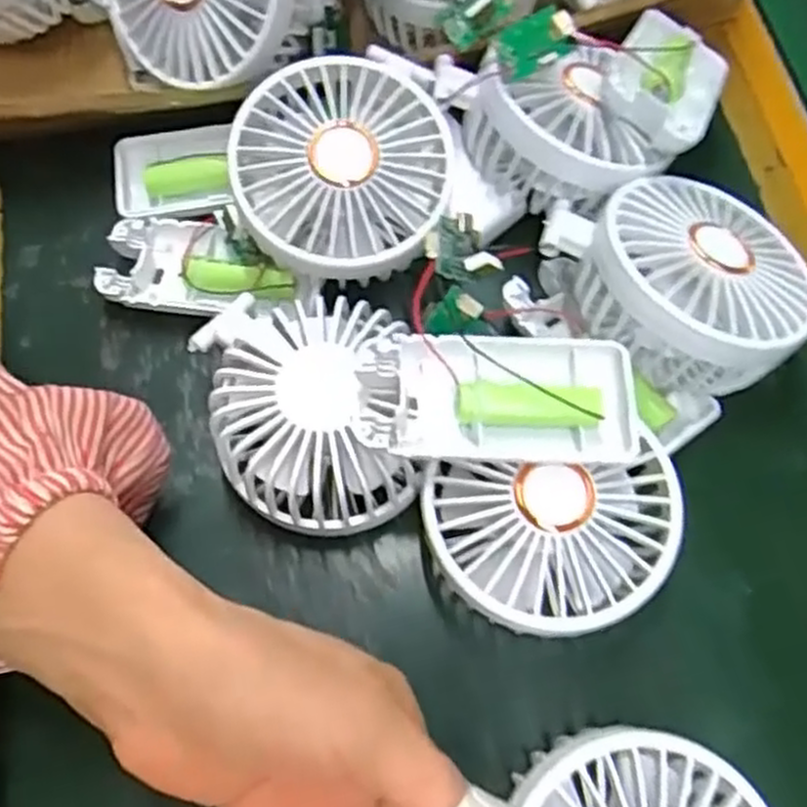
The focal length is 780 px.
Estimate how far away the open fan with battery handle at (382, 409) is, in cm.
29.1
